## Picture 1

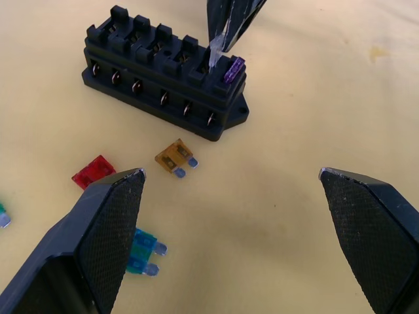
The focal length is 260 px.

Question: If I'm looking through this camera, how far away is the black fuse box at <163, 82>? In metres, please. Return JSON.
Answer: {"estimate_m": 0.155}

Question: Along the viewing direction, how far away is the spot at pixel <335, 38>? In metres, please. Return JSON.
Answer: {"estimate_m": 0.240}

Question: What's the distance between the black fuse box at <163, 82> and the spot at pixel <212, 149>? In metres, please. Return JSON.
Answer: {"estimate_m": 0.051}

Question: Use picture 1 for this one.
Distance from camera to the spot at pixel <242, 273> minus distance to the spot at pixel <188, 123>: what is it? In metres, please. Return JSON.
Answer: {"estimate_m": -0.038}

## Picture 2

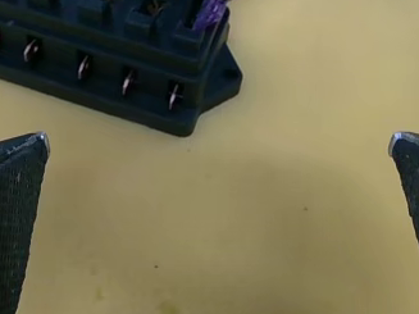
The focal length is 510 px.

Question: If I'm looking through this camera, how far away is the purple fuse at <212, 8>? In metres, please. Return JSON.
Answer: {"estimate_m": 0.149}

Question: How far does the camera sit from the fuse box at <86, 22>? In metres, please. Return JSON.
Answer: {"estimate_m": 0.152}

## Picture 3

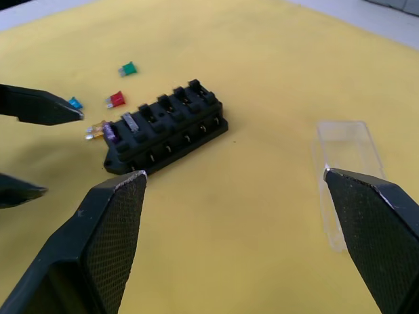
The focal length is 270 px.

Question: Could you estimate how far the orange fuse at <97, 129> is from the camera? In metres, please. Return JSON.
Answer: {"estimate_m": 0.234}

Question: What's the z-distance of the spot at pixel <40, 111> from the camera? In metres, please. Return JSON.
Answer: {"estimate_m": 0.202}

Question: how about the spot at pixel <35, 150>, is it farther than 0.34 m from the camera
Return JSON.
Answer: {"estimate": false}

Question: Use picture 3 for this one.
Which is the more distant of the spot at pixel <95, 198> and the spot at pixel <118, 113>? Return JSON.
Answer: {"estimate": "spot at pixel <118, 113>"}

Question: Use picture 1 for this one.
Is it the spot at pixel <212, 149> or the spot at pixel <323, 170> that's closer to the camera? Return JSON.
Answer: {"estimate": "spot at pixel <323, 170>"}

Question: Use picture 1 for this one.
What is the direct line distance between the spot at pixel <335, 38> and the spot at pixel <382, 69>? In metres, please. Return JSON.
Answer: {"estimate_m": 0.051}

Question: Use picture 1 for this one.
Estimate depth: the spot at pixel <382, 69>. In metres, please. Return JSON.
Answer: {"estimate_m": 0.231}

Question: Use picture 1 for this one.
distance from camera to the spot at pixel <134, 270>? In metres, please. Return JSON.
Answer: {"estimate_m": 0.115}

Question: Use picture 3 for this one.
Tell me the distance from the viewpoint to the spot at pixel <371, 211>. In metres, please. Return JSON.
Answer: {"estimate_m": 0.074}

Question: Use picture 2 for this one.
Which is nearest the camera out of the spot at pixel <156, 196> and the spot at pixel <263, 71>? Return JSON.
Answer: {"estimate": "spot at pixel <156, 196>"}

